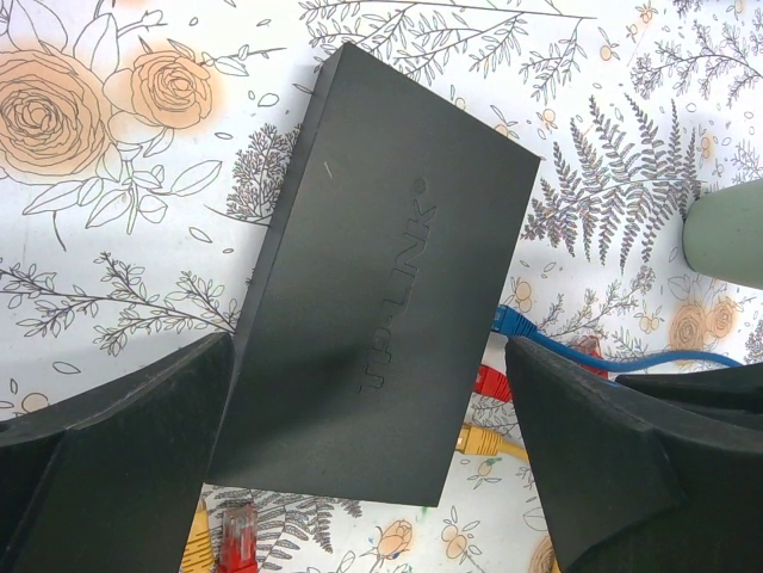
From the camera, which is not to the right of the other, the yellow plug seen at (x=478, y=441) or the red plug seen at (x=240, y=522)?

The red plug.

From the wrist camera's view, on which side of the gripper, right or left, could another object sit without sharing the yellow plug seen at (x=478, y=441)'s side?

Left.

